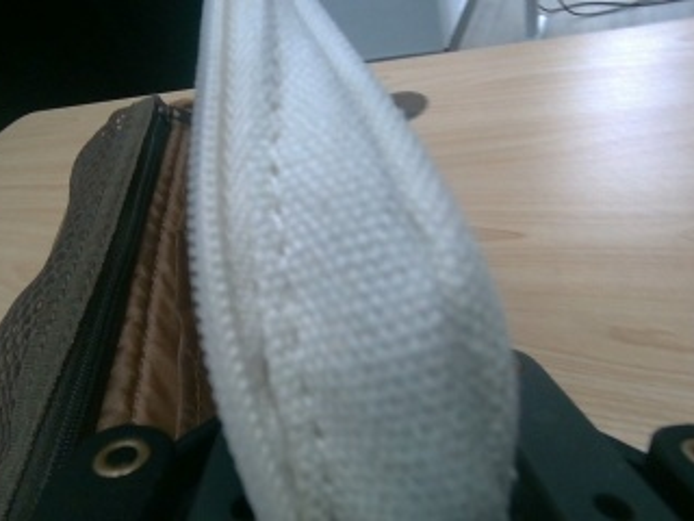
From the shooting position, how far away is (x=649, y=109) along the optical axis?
27.6 cm

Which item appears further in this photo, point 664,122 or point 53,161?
point 53,161

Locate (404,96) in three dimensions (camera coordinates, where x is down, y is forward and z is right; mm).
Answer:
(-126, 365, 44)

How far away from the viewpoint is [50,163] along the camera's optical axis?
471mm

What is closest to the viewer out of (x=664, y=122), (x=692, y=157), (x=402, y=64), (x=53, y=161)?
(x=692, y=157)

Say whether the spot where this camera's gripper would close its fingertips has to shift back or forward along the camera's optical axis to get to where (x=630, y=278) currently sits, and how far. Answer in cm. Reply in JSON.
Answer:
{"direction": "forward", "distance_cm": 9.0}

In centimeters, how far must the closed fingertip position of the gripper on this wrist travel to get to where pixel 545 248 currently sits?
14.4

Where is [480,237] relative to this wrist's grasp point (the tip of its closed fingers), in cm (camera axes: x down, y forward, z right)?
(-1.8, 12.7, 6.4)

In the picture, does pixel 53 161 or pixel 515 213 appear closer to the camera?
pixel 515 213

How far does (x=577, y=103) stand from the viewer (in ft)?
0.981

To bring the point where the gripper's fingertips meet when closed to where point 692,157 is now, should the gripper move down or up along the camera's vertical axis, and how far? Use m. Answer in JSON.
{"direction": "up", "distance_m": 0.058}

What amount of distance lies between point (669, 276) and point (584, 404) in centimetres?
7.0

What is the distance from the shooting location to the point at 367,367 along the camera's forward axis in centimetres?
6.1

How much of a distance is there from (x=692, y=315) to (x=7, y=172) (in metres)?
0.597

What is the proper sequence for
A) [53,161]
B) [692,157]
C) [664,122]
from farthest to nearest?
1. [53,161]
2. [664,122]
3. [692,157]

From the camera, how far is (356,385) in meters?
0.061

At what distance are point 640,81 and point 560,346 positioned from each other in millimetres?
205

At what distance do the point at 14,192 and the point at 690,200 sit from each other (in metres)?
0.537

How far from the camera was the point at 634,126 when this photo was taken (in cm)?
27.0

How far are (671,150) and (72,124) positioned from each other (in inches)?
22.85

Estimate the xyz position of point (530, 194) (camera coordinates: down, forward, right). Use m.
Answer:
(-0.035, 0.253, 0.096)

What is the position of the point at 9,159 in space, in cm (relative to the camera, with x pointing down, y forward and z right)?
(-11.6, 51.6, -38.6)

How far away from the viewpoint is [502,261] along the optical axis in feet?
0.740

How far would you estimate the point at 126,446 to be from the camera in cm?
6.2

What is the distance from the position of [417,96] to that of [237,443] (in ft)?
1.114

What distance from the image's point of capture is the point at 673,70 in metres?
0.296

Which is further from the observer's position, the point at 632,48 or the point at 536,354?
the point at 632,48
